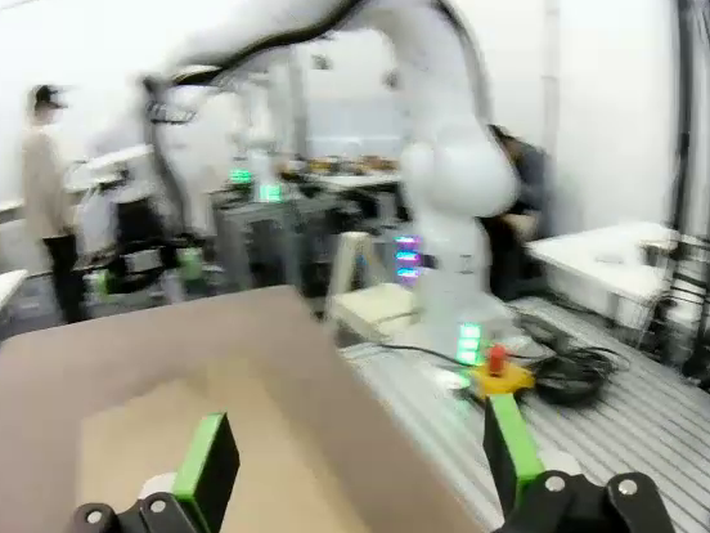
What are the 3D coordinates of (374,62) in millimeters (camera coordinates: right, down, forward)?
(165, -1677, 3601)

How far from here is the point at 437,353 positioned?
2.756 feet

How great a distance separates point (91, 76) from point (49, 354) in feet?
11.070

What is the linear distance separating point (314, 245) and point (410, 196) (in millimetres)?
1990

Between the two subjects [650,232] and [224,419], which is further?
[650,232]

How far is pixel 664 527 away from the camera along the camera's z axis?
77 mm

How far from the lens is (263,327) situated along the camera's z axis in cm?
74.9

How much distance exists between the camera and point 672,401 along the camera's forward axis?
669 millimetres

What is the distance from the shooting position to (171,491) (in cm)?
10.9

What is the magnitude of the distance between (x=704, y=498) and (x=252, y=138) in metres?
2.244

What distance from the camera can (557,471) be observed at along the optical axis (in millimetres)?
105

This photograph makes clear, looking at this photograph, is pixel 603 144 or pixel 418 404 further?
pixel 603 144

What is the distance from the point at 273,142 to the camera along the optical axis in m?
2.262

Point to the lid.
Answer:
(158, 486)

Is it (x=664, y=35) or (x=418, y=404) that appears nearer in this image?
(x=418, y=404)

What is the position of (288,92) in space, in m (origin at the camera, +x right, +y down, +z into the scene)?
(-0.403, -1.068, 2.711)

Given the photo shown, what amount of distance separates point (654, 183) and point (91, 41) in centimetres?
403.5

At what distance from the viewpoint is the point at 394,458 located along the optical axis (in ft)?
1.493
